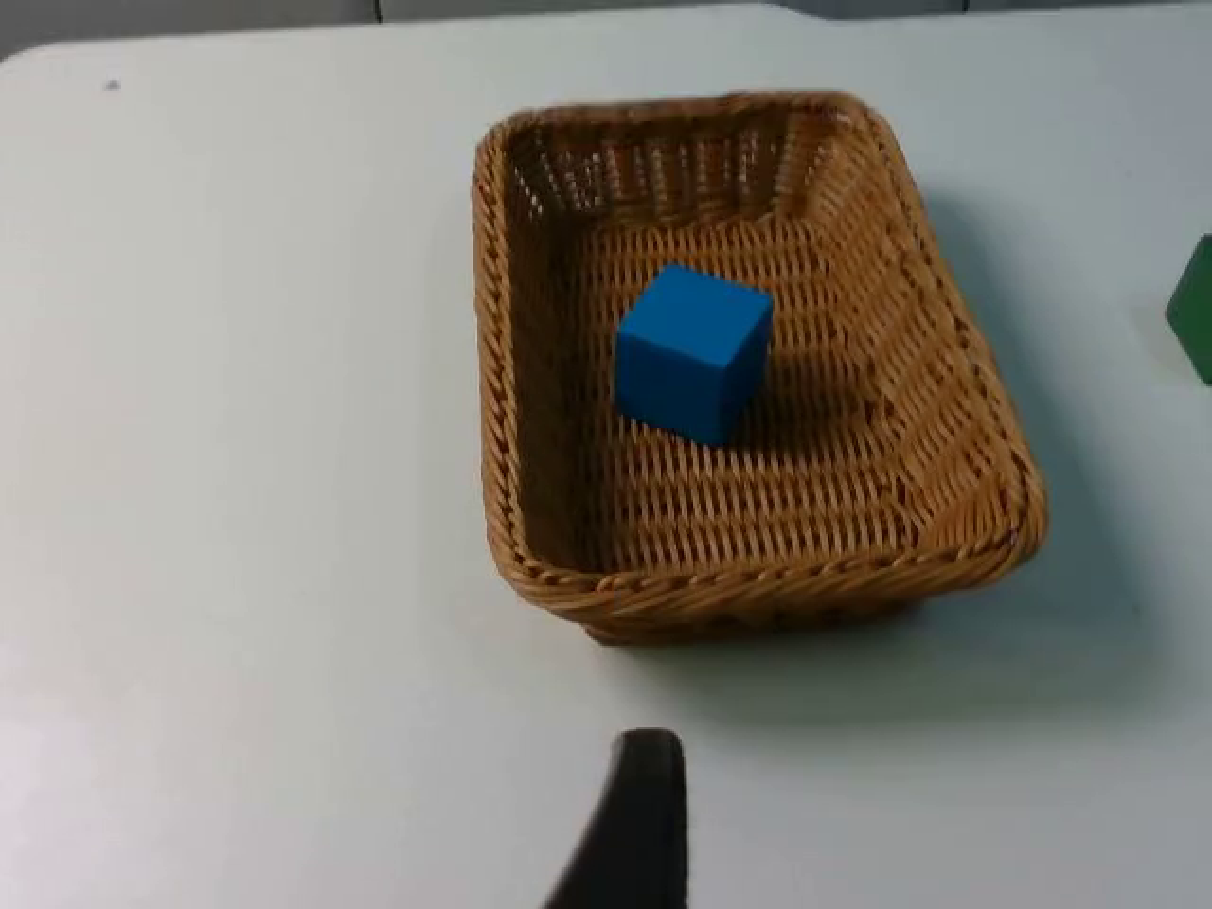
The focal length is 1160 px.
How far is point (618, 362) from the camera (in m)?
0.498
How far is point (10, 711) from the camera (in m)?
0.445
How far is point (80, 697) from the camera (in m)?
0.448
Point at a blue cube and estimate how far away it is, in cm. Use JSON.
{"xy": [694, 351], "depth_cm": 47.2}
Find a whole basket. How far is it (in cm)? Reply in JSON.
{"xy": [947, 493], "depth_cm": 46.1}
